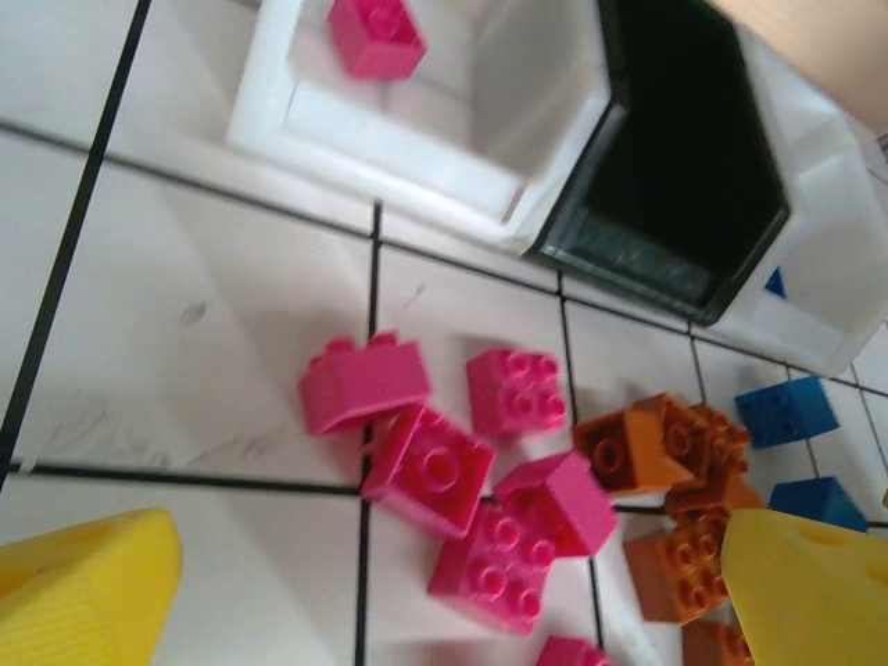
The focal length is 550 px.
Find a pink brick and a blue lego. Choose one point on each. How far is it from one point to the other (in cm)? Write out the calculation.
Pink brick: pixel (430, 471), depth ≈ 17.7 cm
Blue lego: pixel (784, 412), depth ≈ 29.5 cm
Offset across the image ≈ 19.0 cm
Depth offset = 29.5 - 17.7 = 11.8 cm
Total distance = sqrt(offset across the image^2 + depth offset^2) = sqrt(19.0^2 + 11.8^2) = 22.4 cm
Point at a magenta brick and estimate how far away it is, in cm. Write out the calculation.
Location: (491, 572)
Edges: (446, 543), (541, 591)
Span in the image = sqrt((541 - 446)^2 + (591 - 543)^2) = 106 px
Real span ≈ 3.5 cm
Distance = focal length * real span / span in the image = 550 * 3.5 / 106 = 18.2 cm
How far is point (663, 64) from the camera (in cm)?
33.7
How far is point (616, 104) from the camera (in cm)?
20.7
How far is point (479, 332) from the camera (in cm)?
23.5
